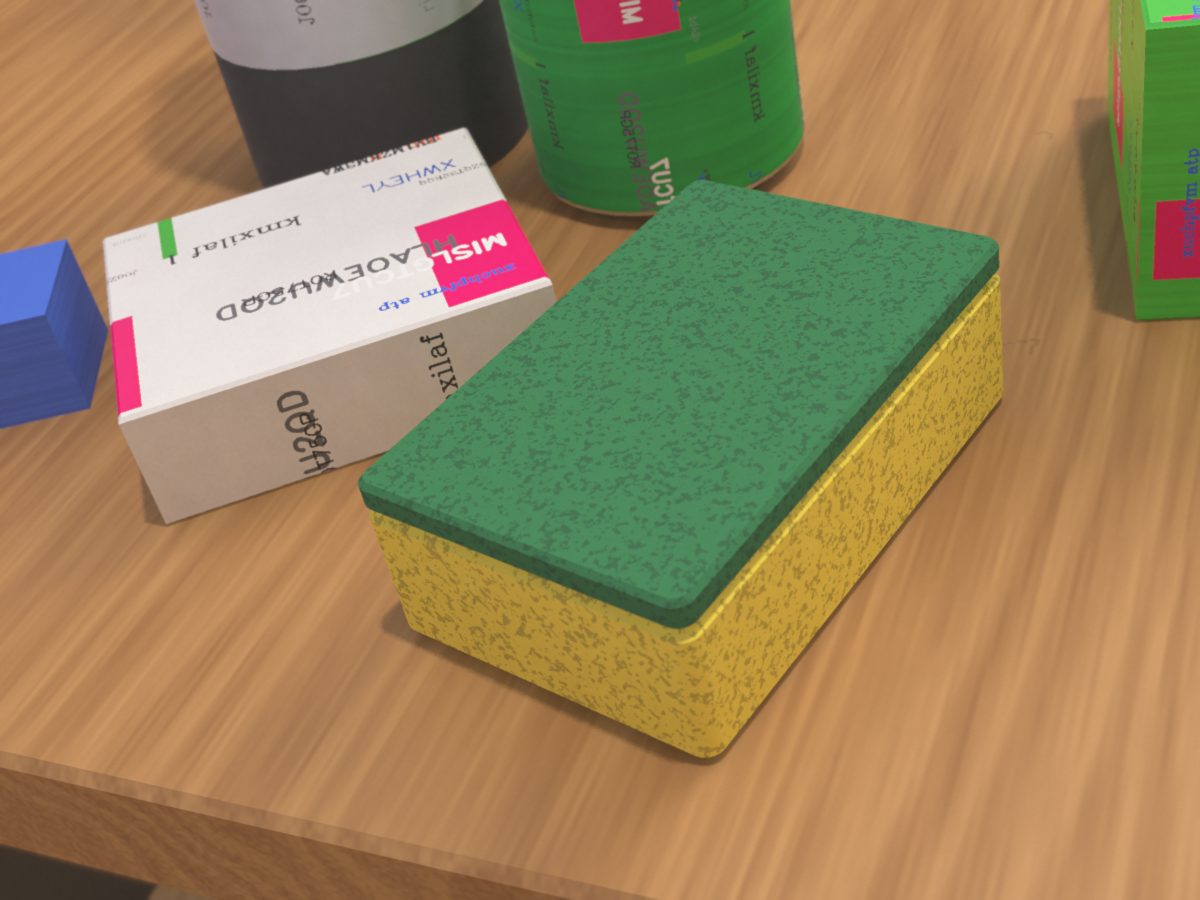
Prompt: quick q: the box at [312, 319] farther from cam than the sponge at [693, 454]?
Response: Yep.

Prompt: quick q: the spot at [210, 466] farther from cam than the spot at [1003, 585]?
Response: Yep.

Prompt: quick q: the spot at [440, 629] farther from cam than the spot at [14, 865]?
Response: Nope.

